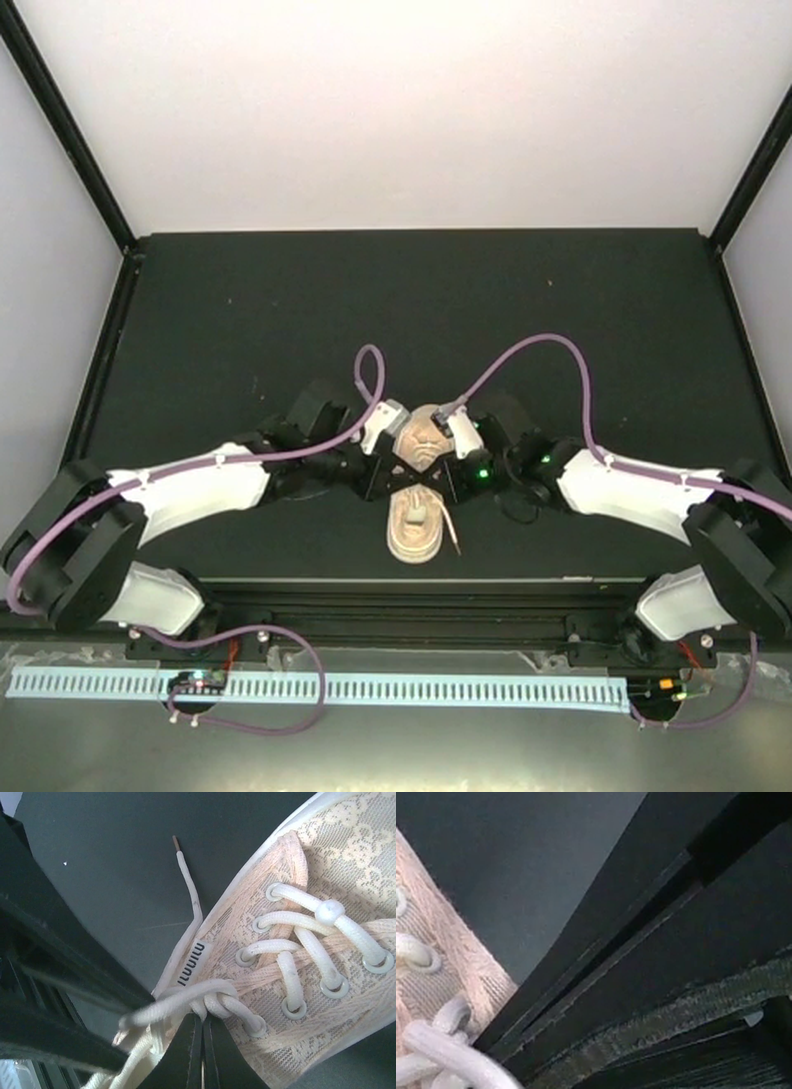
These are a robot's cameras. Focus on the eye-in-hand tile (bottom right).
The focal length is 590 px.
Point (768, 950) has a depth from the camera of 8.0 cm.
The range from the camera to point (709, 1083) is 11.4 cm.
The z-distance from the camera to point (451, 1088) is 10.4 cm.
Point (673, 910) lies at a distance from point (709, 1083) of about 3.7 cm.
The distance between the lens and point (689, 916) is 9.1 cm.
